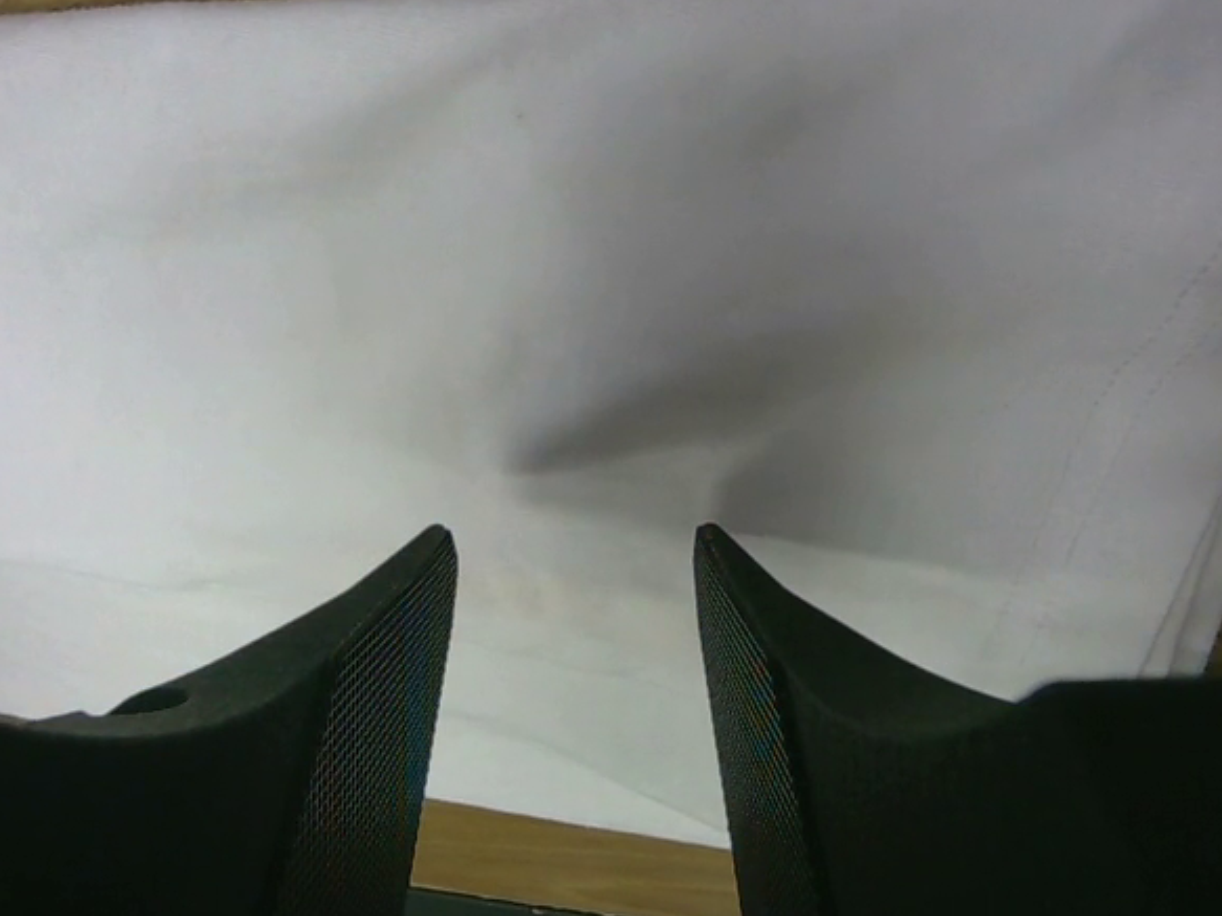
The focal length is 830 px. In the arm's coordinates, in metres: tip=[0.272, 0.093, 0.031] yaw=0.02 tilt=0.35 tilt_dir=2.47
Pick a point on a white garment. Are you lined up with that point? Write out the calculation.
White garment: at (860, 263)
Spot straight below the gripper: (597, 478)
Error right in the image ≈ 0.042 m
Error up in the image ≈ 0.051 m
Image right, in the arm's axes = (cos(yaw), sin(yaw)) = (cos(0.02), sin(0.02)) = (1.000, 0.020)
Image up, in the arm's axes = (-sin(yaw), cos(yaw)) = (-0.020, 1.000)
Move = error right × image right + error up × image up = 0.042 × (1.000, 0.020) + 0.051 × (-0.020, 1.000) = (0.041, 0.052) m
New position = tip + move = (0.272, 0.093) + (0.041, 0.052) = (0.313, 0.145) m
Length of the move = √(0.041² + 0.052²) = 0.066 m
Lined up (within 0.02 m)? 0.066 ≥ 0.02, so no
